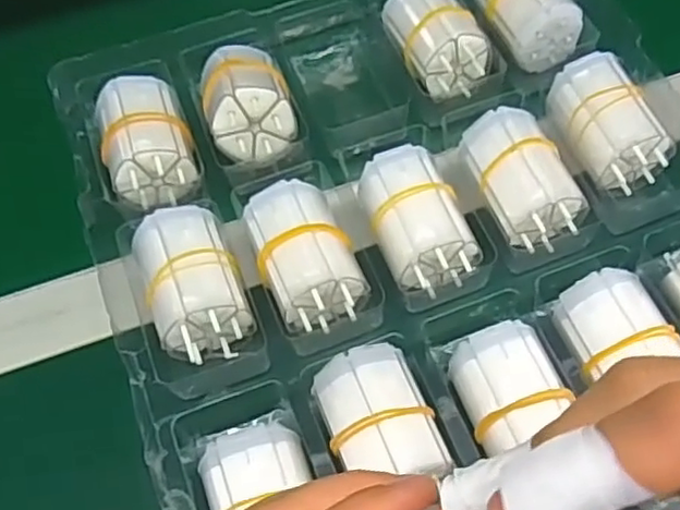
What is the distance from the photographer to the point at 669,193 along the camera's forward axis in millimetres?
334

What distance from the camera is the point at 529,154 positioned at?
1.028 feet

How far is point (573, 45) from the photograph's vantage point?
0.384 meters

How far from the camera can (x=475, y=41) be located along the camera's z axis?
14.29 inches

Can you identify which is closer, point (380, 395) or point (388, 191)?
point (380, 395)

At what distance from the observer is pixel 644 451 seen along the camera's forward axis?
0.383 feet

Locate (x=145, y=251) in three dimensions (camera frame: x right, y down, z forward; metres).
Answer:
(-0.081, 0.000, 0.313)

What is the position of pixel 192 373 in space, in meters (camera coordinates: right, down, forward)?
(-0.061, 0.051, 0.302)

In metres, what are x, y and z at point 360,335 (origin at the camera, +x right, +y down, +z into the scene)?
(0.010, 0.036, 0.313)

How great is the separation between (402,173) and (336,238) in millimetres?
40

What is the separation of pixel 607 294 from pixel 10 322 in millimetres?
274

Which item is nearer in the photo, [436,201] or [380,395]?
[380,395]

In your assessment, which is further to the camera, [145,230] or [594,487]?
[145,230]

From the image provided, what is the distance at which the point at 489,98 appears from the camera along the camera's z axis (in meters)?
0.375

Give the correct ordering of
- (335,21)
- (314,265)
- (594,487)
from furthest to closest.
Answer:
(335,21)
(314,265)
(594,487)

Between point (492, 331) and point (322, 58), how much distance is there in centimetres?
21.4

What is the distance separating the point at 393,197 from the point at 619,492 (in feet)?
0.662

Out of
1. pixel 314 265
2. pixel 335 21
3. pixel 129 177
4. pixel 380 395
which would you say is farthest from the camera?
pixel 335 21

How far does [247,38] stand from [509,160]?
0.548 ft

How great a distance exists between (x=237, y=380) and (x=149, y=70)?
0.589 ft

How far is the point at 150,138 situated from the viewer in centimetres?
34.2

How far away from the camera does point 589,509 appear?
122 mm

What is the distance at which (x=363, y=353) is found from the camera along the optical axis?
0.898 ft
